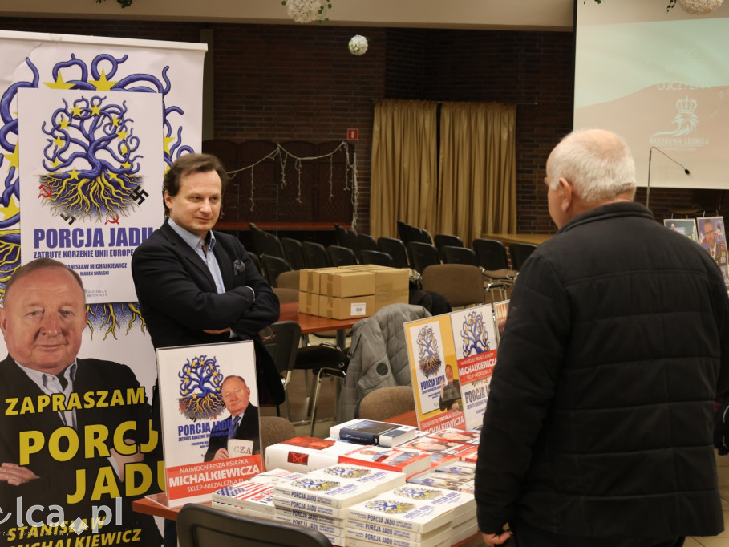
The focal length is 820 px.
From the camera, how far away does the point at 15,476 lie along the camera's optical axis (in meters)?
3.00

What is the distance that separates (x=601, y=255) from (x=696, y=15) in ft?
26.4

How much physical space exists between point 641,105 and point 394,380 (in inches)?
233

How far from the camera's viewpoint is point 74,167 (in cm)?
301

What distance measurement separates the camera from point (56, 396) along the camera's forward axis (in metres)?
3.02

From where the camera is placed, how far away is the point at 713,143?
857cm

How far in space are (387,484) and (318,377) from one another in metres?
3.02

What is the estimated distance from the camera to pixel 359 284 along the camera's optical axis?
5.11 metres

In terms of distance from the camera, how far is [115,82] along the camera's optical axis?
3.04m

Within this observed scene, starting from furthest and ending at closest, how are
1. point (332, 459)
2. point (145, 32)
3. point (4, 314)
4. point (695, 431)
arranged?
point (145, 32)
point (4, 314)
point (332, 459)
point (695, 431)

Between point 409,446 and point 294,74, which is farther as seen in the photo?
point 294,74

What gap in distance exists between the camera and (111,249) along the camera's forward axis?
3083 millimetres

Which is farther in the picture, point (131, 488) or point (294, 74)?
point (294, 74)

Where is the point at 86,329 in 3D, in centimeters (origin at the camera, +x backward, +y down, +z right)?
(-306, 21, -104)

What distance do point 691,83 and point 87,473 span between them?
7.70 m

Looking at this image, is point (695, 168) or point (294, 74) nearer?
point (695, 168)

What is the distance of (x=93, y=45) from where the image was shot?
2.99 meters

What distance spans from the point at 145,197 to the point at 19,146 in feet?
1.57

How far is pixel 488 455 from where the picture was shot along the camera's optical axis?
1690 millimetres

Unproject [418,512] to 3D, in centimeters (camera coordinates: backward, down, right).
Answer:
(-188, 55, 12)

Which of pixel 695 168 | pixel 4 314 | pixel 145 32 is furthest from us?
pixel 145 32

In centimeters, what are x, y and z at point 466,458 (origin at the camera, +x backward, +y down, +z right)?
(-240, 54, 30)

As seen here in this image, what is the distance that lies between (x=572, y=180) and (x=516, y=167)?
11367 mm
